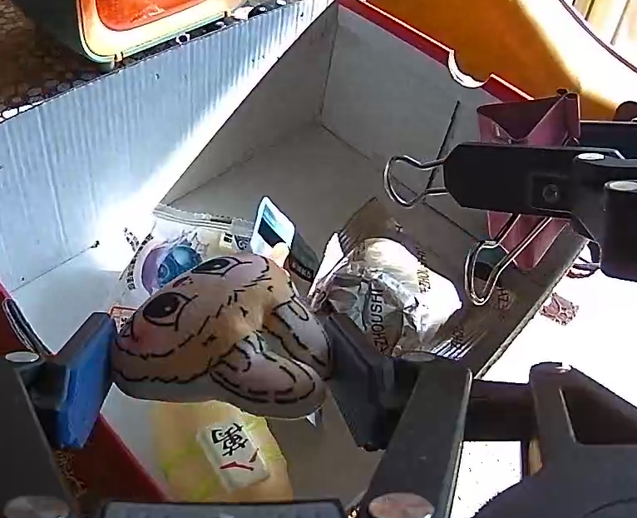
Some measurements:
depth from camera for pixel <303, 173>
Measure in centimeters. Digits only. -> 41.4
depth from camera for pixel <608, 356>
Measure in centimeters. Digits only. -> 36.6
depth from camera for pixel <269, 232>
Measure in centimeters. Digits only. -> 31.5
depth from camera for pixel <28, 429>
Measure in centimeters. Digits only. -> 7.5
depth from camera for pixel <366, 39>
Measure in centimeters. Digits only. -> 37.9
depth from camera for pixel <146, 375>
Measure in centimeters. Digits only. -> 13.3
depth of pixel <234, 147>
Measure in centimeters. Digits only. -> 39.3
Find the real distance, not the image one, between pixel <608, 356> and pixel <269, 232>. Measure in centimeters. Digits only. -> 23.1
